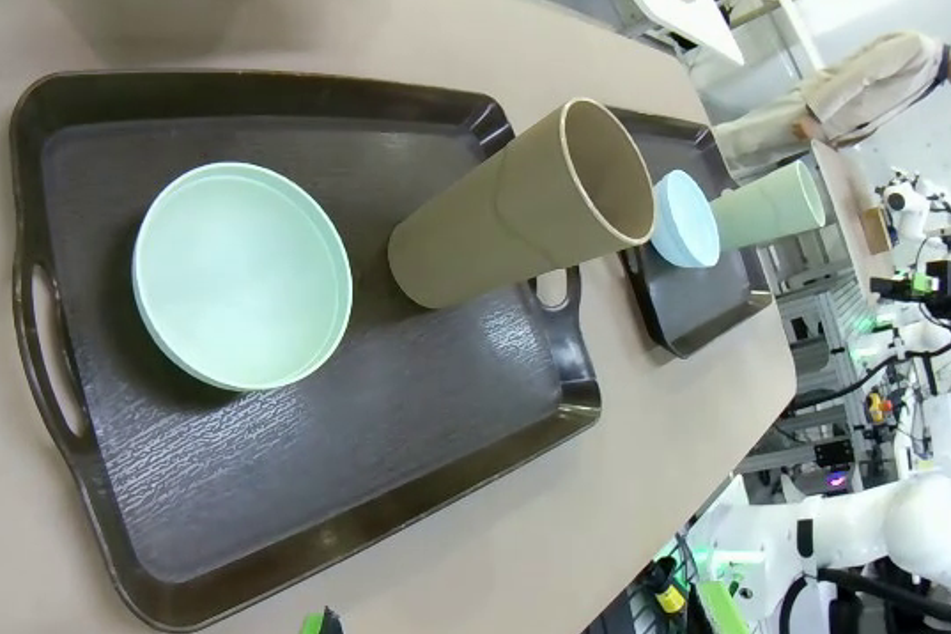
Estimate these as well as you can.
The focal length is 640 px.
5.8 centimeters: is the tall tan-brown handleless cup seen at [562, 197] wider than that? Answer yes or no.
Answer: yes
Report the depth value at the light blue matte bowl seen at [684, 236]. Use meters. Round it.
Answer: 0.69
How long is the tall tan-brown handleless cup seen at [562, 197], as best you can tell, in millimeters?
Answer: 175
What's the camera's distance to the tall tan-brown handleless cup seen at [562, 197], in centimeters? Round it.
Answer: 33
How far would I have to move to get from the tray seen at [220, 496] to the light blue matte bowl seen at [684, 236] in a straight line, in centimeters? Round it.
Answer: 56
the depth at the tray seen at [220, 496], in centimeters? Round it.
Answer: 31
